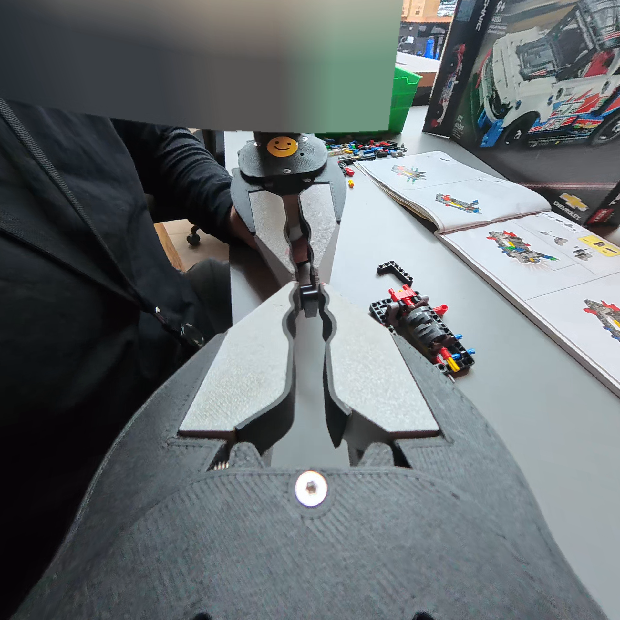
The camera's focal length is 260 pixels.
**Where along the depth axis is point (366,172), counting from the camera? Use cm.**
47.7

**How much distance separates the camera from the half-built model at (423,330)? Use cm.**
21.8

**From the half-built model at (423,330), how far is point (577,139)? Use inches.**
15.3

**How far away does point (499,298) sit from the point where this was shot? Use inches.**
10.9

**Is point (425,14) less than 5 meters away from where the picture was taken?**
yep

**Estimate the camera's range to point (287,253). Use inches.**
7.1

